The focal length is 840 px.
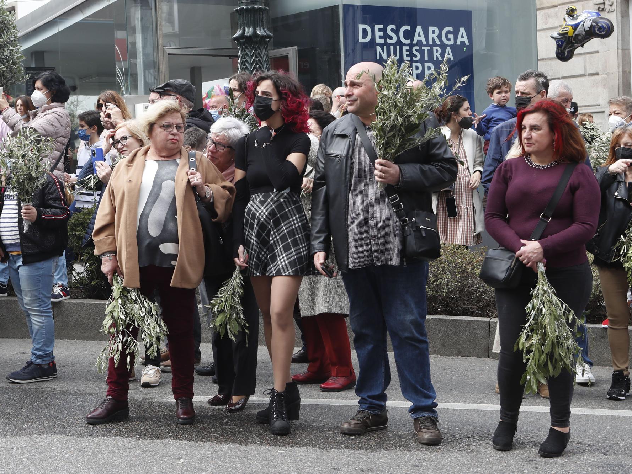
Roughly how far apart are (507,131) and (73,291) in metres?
4.73

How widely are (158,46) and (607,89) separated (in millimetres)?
7883

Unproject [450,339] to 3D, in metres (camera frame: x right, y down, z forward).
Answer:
(1.13, 0.85, 7.03)

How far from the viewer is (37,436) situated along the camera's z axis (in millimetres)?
4983

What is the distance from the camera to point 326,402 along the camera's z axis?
5.70 meters

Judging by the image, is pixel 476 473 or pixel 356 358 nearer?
pixel 476 473

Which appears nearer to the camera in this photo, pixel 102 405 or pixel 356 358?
pixel 102 405

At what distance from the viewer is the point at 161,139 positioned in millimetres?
5194

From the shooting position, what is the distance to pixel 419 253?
4606mm

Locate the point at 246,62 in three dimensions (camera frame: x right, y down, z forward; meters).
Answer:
(-0.69, -1.74, 8.36)

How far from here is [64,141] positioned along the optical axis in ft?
28.2

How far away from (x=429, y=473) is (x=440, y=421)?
0.95 meters

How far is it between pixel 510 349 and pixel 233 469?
1.62 m

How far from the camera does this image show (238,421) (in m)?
5.25

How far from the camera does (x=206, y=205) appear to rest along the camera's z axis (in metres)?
5.28

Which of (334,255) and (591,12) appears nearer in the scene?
(334,255)

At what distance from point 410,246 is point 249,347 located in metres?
1.37

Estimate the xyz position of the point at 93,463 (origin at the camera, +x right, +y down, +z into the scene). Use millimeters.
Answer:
(-1183, 1205, 4464)

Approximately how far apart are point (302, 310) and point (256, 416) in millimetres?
1154

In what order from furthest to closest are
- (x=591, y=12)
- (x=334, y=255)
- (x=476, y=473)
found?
(x=591, y=12) → (x=334, y=255) → (x=476, y=473)

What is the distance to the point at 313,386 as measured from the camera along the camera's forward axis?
20.4 feet

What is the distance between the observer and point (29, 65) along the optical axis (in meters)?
15.8

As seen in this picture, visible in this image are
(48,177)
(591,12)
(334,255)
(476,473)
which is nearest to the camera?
(476,473)
